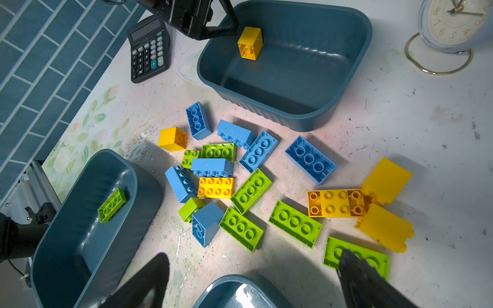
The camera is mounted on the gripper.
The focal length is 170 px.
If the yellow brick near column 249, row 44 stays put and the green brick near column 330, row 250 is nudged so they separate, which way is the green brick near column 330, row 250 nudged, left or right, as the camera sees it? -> right
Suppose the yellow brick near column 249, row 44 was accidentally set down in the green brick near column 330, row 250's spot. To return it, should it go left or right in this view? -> left
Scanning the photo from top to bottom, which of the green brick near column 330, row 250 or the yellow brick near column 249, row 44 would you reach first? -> the yellow brick
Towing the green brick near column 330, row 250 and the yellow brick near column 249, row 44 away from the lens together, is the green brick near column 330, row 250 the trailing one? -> yes
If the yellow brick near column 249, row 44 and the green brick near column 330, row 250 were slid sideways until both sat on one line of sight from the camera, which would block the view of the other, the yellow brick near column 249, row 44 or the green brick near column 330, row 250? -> the green brick
